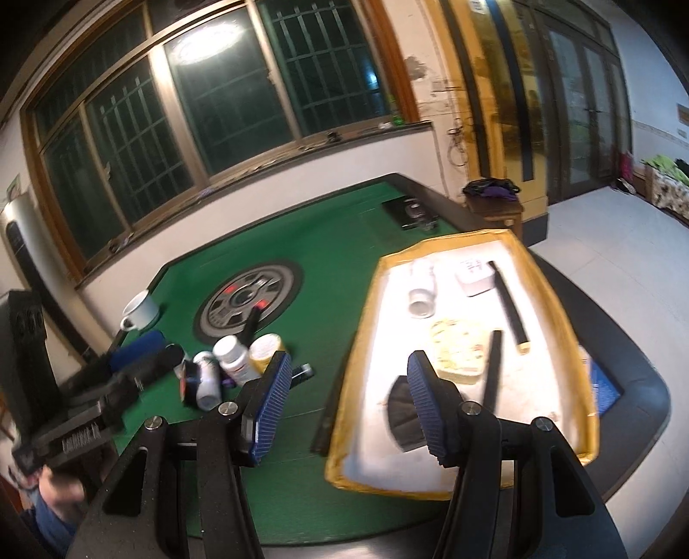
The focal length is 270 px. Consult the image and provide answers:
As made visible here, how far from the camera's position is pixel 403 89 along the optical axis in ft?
3.81

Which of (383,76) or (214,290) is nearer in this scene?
(214,290)

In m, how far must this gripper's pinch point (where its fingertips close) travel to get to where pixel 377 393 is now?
0.13

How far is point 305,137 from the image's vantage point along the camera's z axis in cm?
132.7

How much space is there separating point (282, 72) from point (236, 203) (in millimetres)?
833

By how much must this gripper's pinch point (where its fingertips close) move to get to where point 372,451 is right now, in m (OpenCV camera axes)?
(0.021, 0.098, 0.062)

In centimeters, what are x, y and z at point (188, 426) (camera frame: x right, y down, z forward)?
(-5.2, 4.5, 6.8)

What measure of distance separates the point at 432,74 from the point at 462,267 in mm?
1557

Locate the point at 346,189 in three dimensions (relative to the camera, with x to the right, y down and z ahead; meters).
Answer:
(0.003, -0.321, 0.801)

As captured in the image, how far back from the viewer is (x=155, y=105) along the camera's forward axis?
1.01 m

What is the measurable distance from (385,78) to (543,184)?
1199 millimetres

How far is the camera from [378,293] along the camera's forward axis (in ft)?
1.07

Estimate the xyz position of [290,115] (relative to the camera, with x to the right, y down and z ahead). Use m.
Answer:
(-0.309, -0.970, 1.212)

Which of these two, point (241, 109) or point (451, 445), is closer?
point (451, 445)

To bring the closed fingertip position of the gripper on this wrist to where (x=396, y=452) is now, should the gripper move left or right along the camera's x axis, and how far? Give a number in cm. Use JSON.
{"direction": "right", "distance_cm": 4.0}

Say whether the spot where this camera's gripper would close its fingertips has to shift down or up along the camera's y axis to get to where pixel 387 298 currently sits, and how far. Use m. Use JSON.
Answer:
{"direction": "up", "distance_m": 0.027}

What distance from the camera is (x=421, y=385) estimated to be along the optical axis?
0.09 meters

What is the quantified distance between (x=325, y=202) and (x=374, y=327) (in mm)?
558

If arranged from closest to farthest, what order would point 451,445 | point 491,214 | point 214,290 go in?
point 451,445 < point 214,290 < point 491,214

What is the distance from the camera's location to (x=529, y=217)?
54.31 inches

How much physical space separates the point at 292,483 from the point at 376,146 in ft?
5.03

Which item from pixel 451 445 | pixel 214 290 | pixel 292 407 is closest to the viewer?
pixel 451 445

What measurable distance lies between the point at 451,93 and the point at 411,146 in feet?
1.57

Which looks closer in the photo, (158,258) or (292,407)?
(292,407)

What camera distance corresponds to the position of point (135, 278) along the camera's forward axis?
4.490 feet

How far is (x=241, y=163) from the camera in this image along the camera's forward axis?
53.16 inches

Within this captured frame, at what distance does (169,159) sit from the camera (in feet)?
4.07
